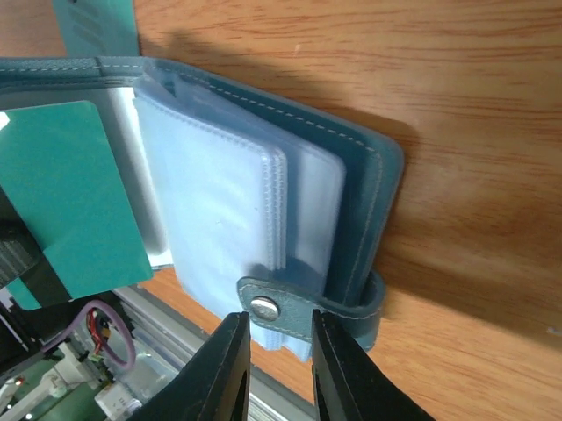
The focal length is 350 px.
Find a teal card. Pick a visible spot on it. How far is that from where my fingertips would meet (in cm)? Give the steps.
Where the fingertips would meet: pixel (280, 330), depth ≈ 9.5 cm
Teal card: pixel (61, 183), depth ≈ 11.6 cm
Ahead = object depth − fingertip depth = 11.6 − 9.5 = 2.1 cm
Right of the fingertips ≈ -7.4 cm
Down from the fingertips ≈ -4.2 cm
Distance = √(ahead² + right² + down²) = √(2.1² + (-7.4)² + (-4.2)²) = 8.8 cm
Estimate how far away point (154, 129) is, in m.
0.10
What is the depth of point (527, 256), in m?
0.07
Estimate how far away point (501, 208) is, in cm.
6.8
